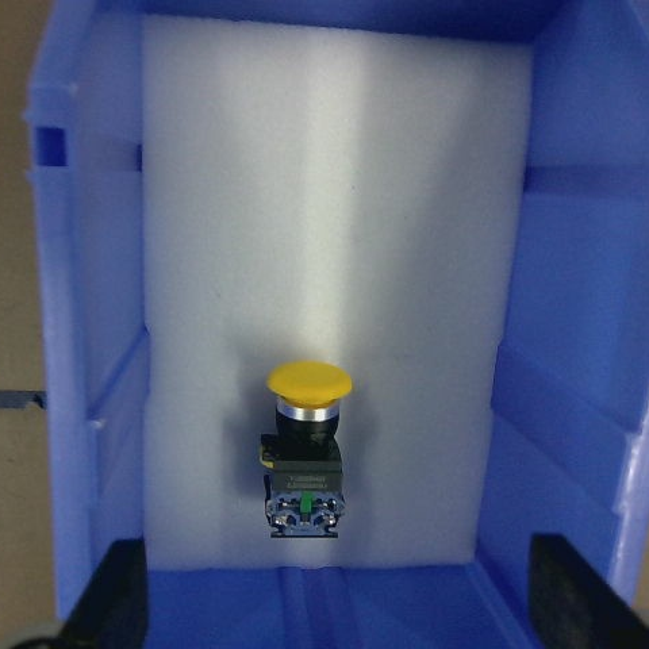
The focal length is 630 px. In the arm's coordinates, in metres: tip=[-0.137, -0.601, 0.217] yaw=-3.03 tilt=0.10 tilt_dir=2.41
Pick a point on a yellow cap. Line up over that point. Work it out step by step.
Yellow cap: at (307, 384)
Where the gripper would land: (290, 380)
Gap right in the picture: about 0.009 m
Gap up in the picture: about -0.003 m
Picture right, in the arm's axes = (cos(yaw), sin(yaw)) = (cos(-3.03), sin(-3.03)) = (-0.994, -0.111)
Picture up, in the arm's axes = (-sin(yaw), cos(yaw)) = (0.111, -0.994)
Move = gap right * picture right + gap up * picture up = 0.009 * (-0.994, -0.111) + (-0.003) * (0.111, -0.994) = (-0.009, 0.002) m
Target = tip + move = (-0.137, -0.601) + (-0.009, 0.002) = (-0.146, -0.599) m
Length of the move = sqrt((-0.009)^2 + 0.002^2) = 0.009 m
Lined up before the move (within 0.02 m)? 0.009 < 0.02, so yes
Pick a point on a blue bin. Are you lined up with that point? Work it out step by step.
Blue bin: at (617, 217)
Where the gripper would land: (290, 380)
Gap right in the picture: about 0.133 m
Gap up in the picture: about 0.079 m
Picture right, in the arm's axes = (cos(yaw), sin(yaw)) = (cos(-3.03), sin(-3.03)) = (-0.994, -0.111)
Picture up, in the arm's axes = (-sin(yaw), cos(yaw)) = (0.111, -0.994)
Move = gap right * picture right + gap up * picture up = 0.133 * (-0.994, -0.111) + 0.079 * (0.111, -0.994) = (-0.123, -0.093) m
Target = tip + move = (-0.137, -0.601) + (-0.123, -0.093) = (-0.260, -0.694) m
Length of the move = sqrt((-0.123)^2 + (-0.093)^2) = 0.154 m
Lined up (within 0.02 m)? 0.154 >= 0.02, so no
